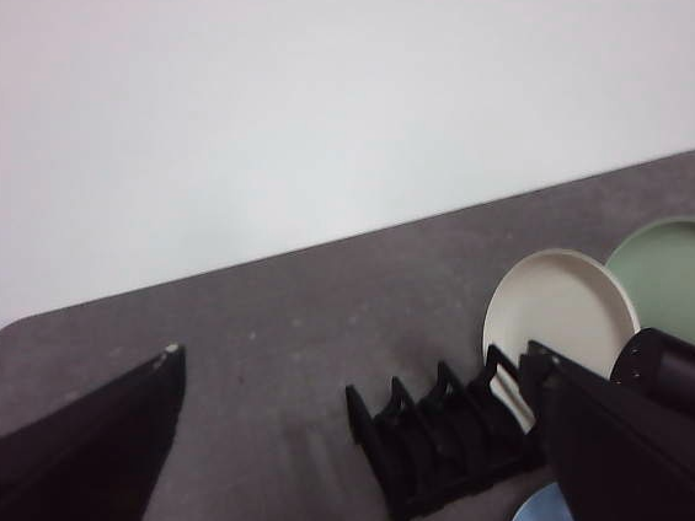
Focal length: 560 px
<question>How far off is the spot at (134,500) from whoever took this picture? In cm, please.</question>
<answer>10.7 centimeters or so.</answer>
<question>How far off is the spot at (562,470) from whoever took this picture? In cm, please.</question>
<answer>11.2 centimeters or so.</answer>
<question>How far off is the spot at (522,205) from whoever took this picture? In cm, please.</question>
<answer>100.8 centimeters or so.</answer>
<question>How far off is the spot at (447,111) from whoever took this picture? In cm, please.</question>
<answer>91.9 centimeters or so.</answer>
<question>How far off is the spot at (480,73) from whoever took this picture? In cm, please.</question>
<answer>90.1 centimeters or so.</answer>
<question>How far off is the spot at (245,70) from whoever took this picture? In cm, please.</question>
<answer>79.8 centimeters or so.</answer>
